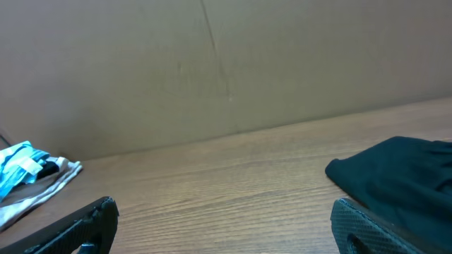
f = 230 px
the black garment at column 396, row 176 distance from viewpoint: 13 in
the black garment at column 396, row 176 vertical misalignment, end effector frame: 5 in down
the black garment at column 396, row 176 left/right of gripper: right
